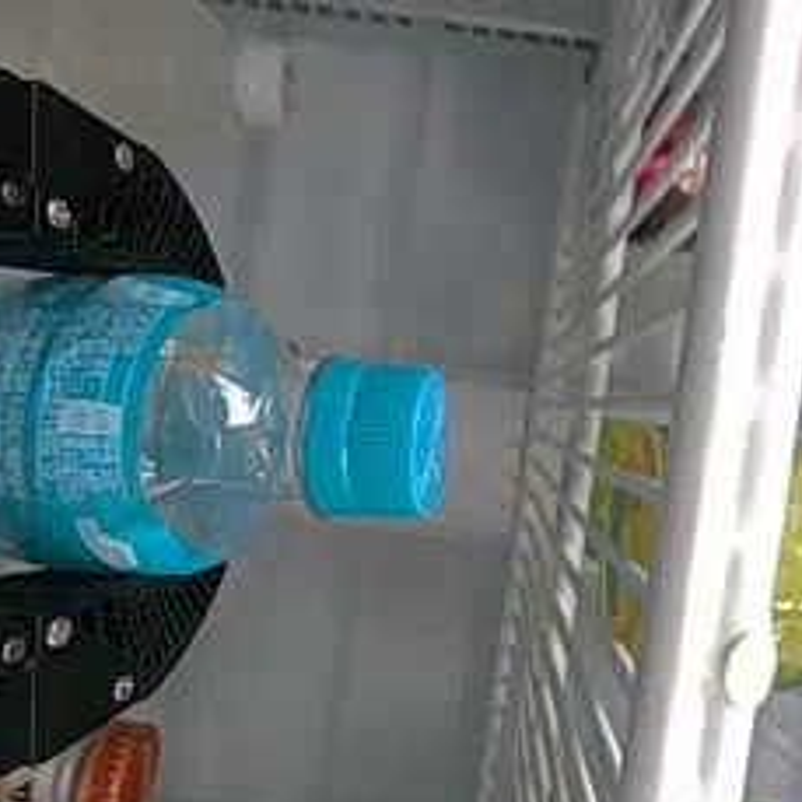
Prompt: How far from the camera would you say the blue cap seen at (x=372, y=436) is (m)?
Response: 0.145 m

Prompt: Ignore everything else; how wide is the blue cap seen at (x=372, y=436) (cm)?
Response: 3.0 cm

